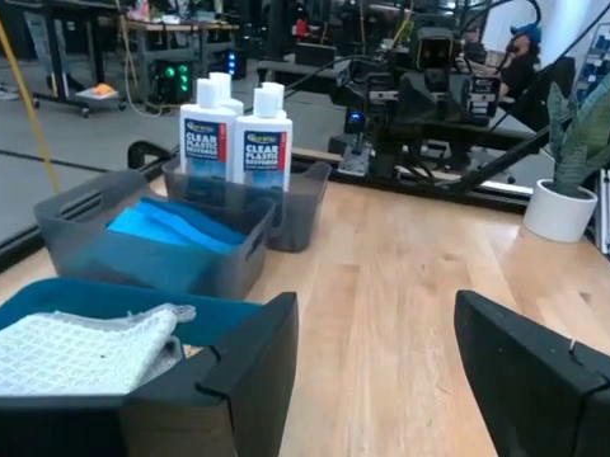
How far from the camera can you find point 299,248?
520 mm

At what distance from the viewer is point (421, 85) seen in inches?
20.56

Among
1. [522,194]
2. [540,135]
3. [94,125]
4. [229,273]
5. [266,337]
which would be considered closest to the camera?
[266,337]

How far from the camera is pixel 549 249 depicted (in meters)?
0.60

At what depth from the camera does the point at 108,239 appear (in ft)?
1.21

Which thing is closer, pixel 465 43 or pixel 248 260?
pixel 248 260

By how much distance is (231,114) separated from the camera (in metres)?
0.48

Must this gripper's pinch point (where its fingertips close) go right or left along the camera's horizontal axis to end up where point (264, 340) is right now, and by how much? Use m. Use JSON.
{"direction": "left", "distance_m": 0.026}

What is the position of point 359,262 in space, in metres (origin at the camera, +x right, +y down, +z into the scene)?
(0.069, 0.043, 0.516)

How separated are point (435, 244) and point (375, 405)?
12.42 inches

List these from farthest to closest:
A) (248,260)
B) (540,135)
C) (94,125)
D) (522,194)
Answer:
(94,125) → (522,194) → (540,135) → (248,260)

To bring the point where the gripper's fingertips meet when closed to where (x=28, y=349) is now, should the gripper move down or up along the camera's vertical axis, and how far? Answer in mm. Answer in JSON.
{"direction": "down", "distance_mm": 43}

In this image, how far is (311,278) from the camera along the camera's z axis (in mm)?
470

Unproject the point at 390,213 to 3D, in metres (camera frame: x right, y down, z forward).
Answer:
(0.139, -0.023, 0.657)

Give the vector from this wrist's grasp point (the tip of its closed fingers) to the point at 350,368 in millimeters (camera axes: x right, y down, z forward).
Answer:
(21, 101, 243)

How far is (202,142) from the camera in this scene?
49.5cm

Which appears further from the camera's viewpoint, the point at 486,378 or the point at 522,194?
the point at 522,194

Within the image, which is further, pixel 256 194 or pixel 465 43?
pixel 465 43

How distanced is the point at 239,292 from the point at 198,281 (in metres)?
0.05

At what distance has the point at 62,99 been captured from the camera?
12.471ft

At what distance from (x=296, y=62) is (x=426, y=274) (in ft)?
2.89

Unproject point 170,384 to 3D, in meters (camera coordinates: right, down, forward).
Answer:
(-0.020, 0.023, 0.062)

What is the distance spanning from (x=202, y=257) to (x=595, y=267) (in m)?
0.55

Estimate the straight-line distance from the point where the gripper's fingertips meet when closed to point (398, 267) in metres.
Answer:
0.42

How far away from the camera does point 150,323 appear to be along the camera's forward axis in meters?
0.23

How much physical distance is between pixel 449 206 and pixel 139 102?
4.10 m

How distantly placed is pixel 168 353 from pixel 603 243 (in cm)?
67.1
